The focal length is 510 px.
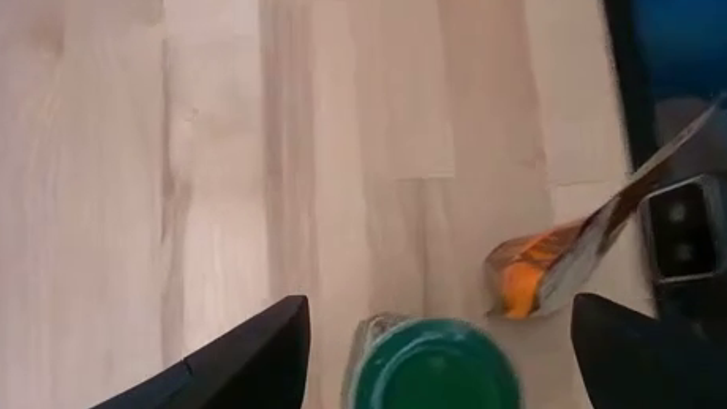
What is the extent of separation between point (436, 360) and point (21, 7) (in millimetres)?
266

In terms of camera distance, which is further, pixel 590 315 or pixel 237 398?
pixel 590 315

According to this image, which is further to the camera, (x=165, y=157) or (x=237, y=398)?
(x=165, y=157)

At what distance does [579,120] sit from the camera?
265 millimetres

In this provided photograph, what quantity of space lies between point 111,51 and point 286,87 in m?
0.09

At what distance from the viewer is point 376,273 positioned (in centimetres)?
23.8

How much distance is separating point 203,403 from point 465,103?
0.741 ft

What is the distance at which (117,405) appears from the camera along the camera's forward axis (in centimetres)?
6.2

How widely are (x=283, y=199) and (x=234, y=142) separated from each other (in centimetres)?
3.7

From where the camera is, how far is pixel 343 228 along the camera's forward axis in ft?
0.79

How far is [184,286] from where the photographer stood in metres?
0.23

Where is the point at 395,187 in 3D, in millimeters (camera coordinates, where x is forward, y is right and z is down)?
(249, 16, -8)

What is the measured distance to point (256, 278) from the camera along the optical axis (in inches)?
9.20

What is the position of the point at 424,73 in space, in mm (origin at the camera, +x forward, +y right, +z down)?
(265, 31, -67)

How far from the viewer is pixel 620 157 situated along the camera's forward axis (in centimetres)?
26.1

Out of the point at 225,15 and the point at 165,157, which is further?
the point at 225,15

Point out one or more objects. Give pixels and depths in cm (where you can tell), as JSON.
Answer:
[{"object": "green-lidded jar", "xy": [435, 406], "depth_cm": 11.9}, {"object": "brown packet", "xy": [574, 253]}]

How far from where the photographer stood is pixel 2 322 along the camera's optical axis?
0.731ft
